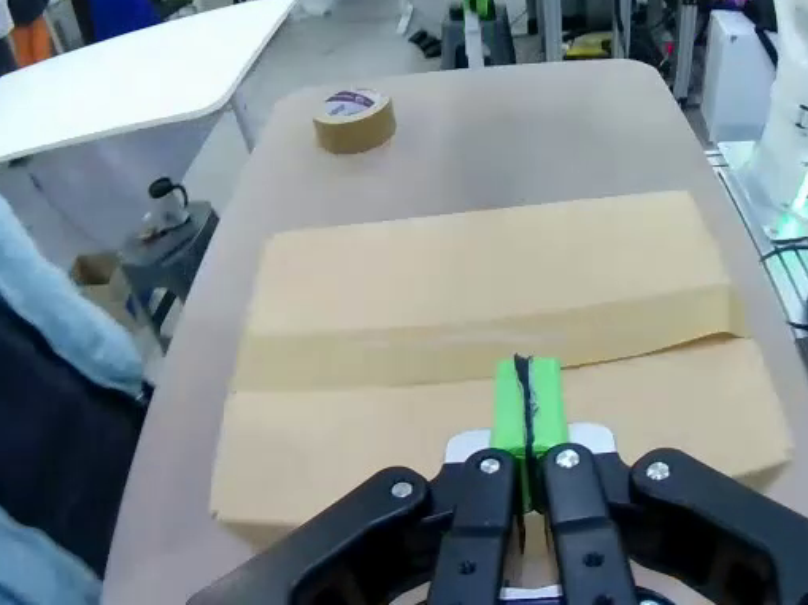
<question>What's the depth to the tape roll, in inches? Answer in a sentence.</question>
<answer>Its depth is about 27.6 in.</answer>
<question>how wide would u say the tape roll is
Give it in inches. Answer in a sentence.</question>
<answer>It measures about 4.0 in.</answer>
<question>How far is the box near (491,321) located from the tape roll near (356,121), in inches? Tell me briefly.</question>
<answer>About 16.1 in.</answer>
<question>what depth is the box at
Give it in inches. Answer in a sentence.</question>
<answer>That's 15.3 in.</answer>
